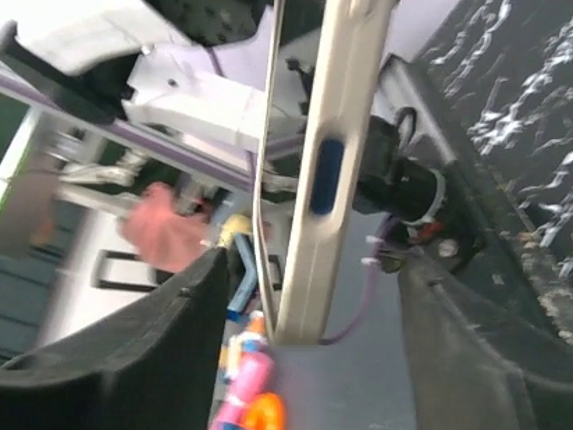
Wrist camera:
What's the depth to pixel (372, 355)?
I'd estimate 587 mm.
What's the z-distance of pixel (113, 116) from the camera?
Around 505 mm.
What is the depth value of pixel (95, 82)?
It's roughly 482 mm from the lens.
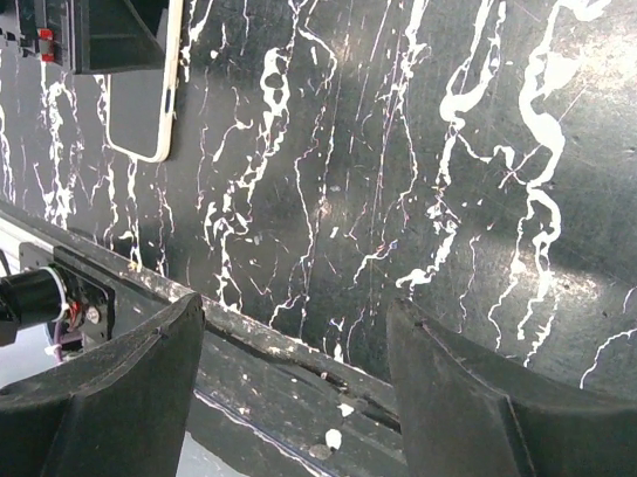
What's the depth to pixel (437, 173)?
I'd estimate 263 mm.
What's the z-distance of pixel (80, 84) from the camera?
Around 444 mm.
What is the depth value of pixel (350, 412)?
It's roughly 329 mm from the lens.
